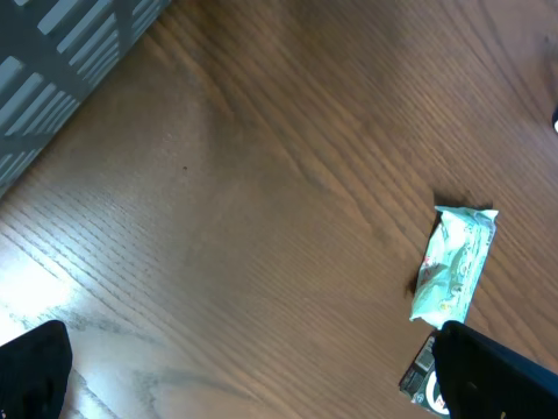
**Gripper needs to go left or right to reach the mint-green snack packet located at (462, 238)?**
right

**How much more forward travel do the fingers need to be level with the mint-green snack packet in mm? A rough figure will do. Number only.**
218

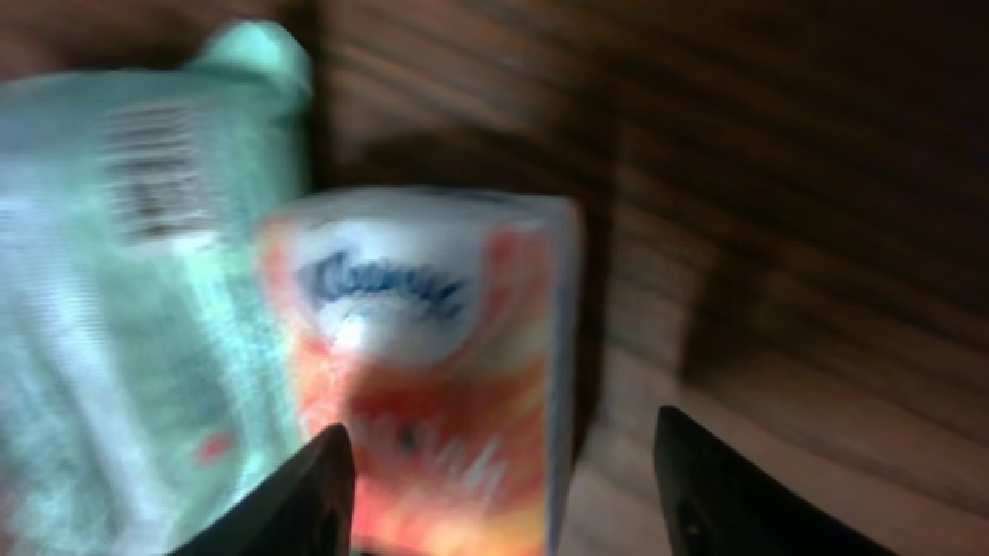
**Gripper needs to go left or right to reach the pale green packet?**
left

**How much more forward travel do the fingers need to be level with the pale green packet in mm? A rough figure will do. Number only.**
13

